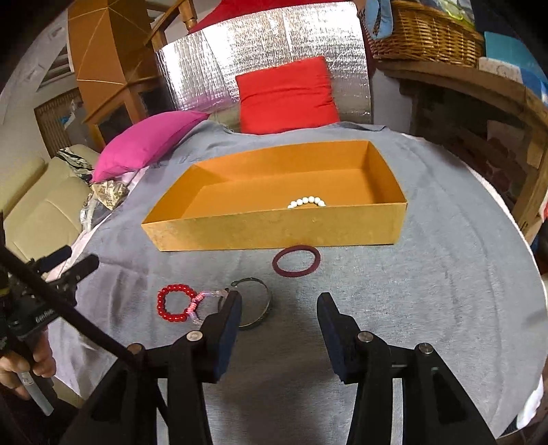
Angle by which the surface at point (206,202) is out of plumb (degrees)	89
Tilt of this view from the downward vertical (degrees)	51
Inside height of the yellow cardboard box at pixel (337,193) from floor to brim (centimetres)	6.0
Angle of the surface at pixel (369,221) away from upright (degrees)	0
